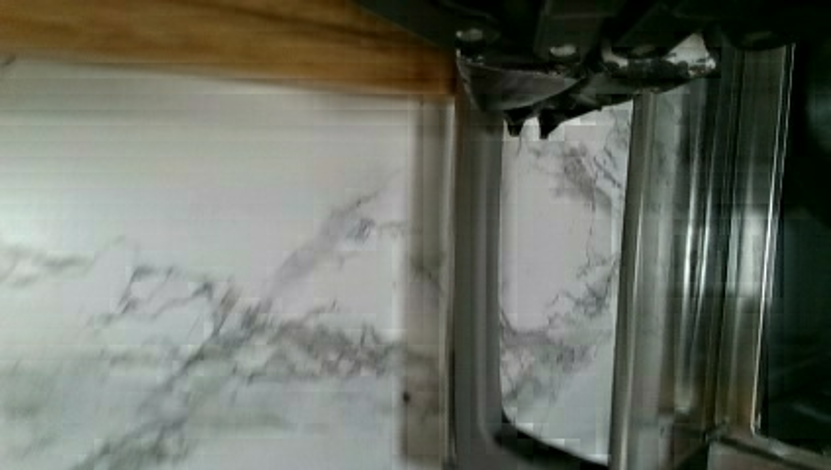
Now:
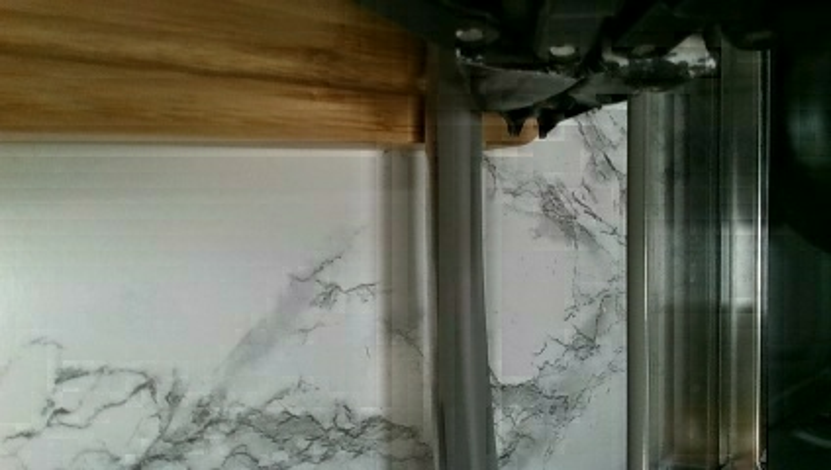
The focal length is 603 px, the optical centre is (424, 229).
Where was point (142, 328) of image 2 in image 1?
[204, 238]
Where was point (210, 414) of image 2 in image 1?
[257, 321]
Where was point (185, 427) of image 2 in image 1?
[235, 329]
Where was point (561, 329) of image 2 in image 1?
[573, 285]
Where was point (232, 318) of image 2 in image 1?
[279, 239]
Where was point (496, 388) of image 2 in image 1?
[508, 332]
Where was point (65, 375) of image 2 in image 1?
[141, 270]
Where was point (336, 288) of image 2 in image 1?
[370, 223]
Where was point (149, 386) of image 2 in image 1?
[208, 290]
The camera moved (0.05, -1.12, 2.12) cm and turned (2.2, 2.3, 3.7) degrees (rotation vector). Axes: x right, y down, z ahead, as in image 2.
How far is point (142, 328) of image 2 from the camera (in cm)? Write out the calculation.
Same point in image 1: (204, 238)
Lens distortion: small
Corrected for the turn = (204, 238) rotated by (-2.2, -2.3, -3.7) degrees = (178, 277)
Disparity in y = 277 - 328 = -51 px
Pixels from centre = 277 - 229 = 48 px
Depth = (focal length * move down - pixels from centre * move ahead) / disparity = (603 * (-1.12) - 48 * 2.12) / (-51) = (-675.36 - 101.76) / (-51) = -777.12 / (-51) = 15.2 cm
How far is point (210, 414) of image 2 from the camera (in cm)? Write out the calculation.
Same point in image 1: (257, 321)
Lens distortion: small
Corrected for the turn = (257, 321) rotated by (-2.2, -2.3, -3.7) degrees = (237, 358)
Disparity in y = 358 - 414 = -56 px
Pixels from centre = 358 - 229 = 129 px
Depth = (focal length * move down - pixels from centre * move ahead) / disparity = (603 * (-1.12) - 129 * 2.12) / (-56) = (-675.36 - 273.48) / (-56) = -948.84 / (-56) = 16.9 cm
